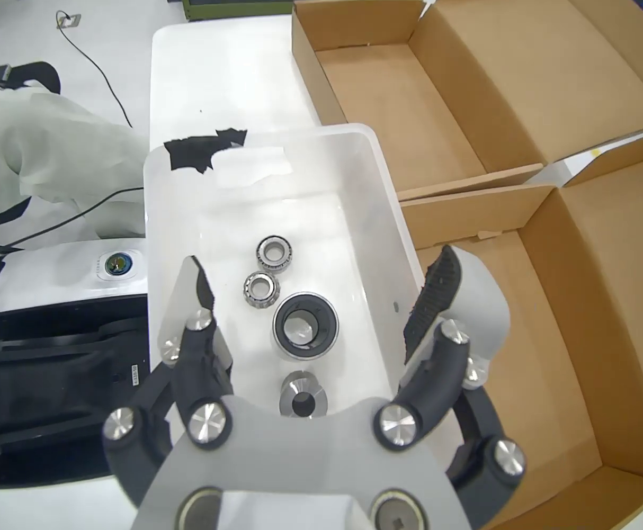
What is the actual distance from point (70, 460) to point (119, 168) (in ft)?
1.715

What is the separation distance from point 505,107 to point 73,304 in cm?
75.8

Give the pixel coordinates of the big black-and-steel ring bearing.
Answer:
[304, 327]

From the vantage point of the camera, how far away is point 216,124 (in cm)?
31.5

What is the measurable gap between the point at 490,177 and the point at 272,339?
10.98 inches

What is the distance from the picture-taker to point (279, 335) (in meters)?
0.192

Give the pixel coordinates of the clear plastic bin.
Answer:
(260,140)

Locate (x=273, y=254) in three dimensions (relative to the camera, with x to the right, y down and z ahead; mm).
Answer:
(-53, -11, 274)

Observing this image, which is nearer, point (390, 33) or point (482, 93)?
point (482, 93)

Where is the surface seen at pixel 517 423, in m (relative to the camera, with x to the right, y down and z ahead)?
(0.200, 0.163, 0.252)

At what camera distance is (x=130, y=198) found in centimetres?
46.8

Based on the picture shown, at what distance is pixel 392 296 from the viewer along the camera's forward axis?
8.95 inches

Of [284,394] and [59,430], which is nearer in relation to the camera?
[284,394]

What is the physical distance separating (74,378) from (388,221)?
65.6 centimetres

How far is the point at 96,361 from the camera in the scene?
1.652ft

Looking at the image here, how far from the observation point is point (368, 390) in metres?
0.252

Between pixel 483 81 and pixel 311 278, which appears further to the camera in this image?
pixel 483 81

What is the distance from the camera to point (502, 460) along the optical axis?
0.065 meters

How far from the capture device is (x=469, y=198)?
24.5 centimetres
